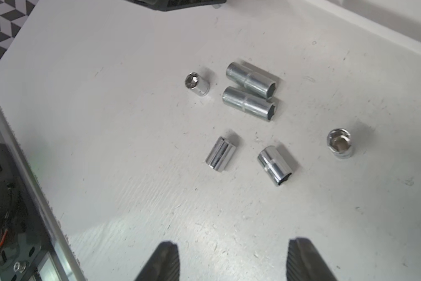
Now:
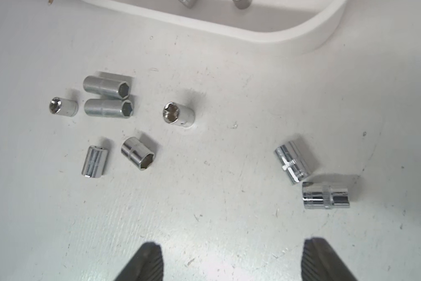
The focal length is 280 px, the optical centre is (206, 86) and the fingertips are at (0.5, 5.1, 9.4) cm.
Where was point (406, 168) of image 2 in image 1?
out of view
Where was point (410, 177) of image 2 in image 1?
out of view
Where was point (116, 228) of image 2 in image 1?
[226, 233]
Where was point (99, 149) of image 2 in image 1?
[228, 143]
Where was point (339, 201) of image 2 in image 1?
out of view
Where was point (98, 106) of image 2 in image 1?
[241, 99]
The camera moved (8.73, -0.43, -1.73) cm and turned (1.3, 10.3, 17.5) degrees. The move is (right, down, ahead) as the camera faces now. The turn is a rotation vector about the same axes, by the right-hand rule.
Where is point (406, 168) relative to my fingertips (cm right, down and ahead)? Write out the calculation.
In image 1: out of view, so can't triangulate
Depth ≈ 17.5 cm
Right of the camera ≈ 12.5 cm
Down from the camera ≈ 4.8 cm
Offset = (right, down, depth) − fingertips = (12.5, 4.8, 17.5) − (0.5, 5.1, 9.4) = (12.0, -0.3, 8.1) cm
Between the fingers? no
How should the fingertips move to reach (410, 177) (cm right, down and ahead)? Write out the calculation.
In image 1: out of view, so can't triangulate
Depth ≈ 17.3 cm
Right of the camera ≈ 12.6 cm
Down from the camera ≈ 5.2 cm
Offset = (right, down, depth) − fingertips = (12.6, 5.2, 17.3) − (0.5, 5.1, 9.4) = (12.1, 0.1, 7.9) cm
Between the fingers? no
